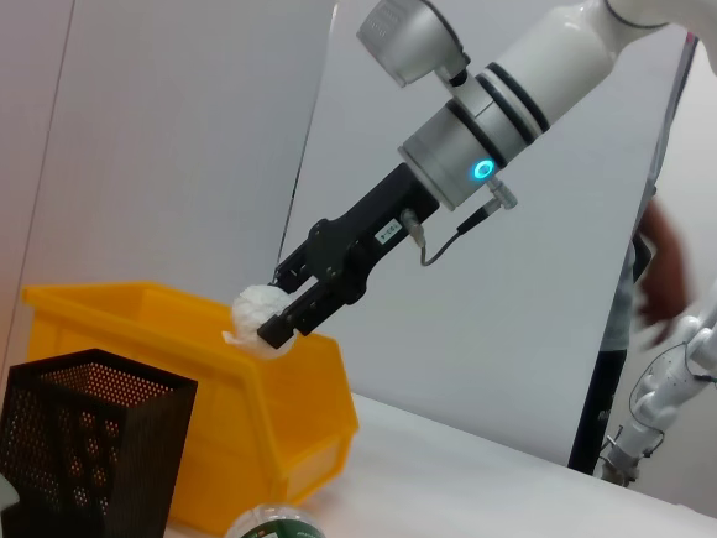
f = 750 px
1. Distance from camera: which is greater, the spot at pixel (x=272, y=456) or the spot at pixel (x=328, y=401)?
spot at pixel (x=328, y=401)
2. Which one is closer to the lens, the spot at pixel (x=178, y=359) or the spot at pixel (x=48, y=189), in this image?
spot at pixel (x=178, y=359)
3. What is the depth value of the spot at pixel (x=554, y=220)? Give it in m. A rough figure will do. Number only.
0.85
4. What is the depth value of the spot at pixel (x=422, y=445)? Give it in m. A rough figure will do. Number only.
0.78
